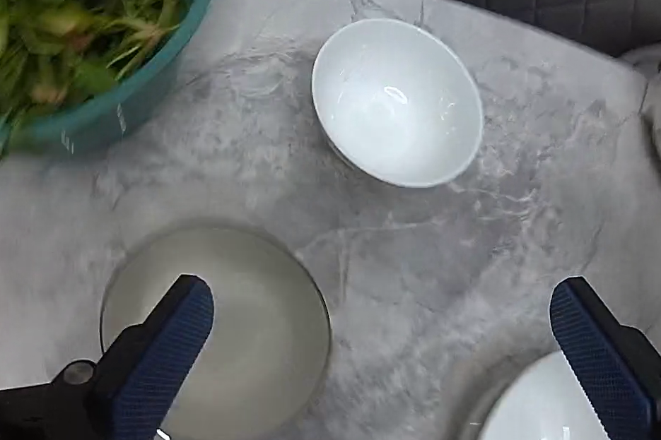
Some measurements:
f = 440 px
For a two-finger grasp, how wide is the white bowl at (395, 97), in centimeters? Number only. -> 13.5
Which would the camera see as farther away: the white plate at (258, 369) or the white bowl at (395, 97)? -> white bowl
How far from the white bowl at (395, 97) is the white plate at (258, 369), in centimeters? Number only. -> 21.6
